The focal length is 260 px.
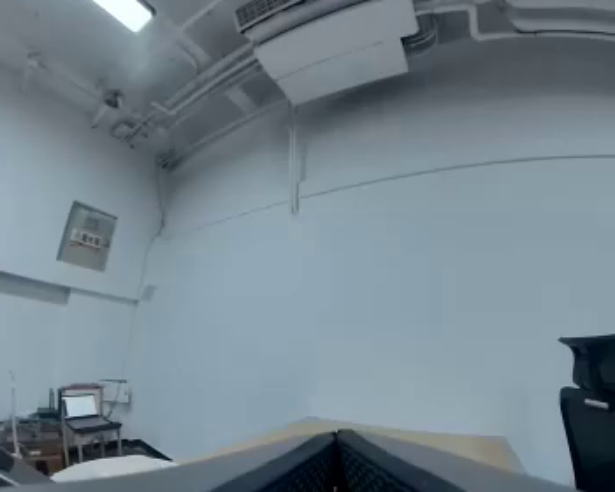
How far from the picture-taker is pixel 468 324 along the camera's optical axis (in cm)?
107.7

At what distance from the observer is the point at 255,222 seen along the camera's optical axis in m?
2.12

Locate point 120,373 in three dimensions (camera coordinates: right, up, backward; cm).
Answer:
(-198.9, -120.8, -230.1)

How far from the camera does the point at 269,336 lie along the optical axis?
163.8 cm

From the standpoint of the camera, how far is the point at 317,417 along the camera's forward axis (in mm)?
1262

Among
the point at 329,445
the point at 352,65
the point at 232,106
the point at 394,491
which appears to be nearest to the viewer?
the point at 394,491

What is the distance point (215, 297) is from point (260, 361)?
0.71m

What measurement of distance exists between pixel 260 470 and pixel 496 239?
146.6cm

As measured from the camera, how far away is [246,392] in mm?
1567

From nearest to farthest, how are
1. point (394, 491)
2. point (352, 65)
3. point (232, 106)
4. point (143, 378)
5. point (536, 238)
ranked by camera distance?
point (394, 491) → point (536, 238) → point (352, 65) → point (143, 378) → point (232, 106)

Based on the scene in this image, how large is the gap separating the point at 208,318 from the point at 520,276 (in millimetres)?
2102

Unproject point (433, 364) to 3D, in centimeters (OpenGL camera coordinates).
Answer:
(59.4, -54.8, -108.3)

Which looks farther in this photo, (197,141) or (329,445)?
(197,141)

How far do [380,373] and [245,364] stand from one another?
3.070ft

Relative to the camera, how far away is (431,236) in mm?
1352

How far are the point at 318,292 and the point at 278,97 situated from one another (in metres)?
1.98

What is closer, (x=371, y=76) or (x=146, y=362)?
(x=371, y=76)

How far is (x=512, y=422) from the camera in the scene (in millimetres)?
791

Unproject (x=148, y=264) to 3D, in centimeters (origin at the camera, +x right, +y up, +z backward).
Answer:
(-178.6, -14.8, -283.6)

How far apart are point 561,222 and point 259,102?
2727 mm

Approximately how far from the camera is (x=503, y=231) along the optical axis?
1.16 meters

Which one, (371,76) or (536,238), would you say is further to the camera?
(371,76)

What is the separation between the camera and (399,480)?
0.178 feet
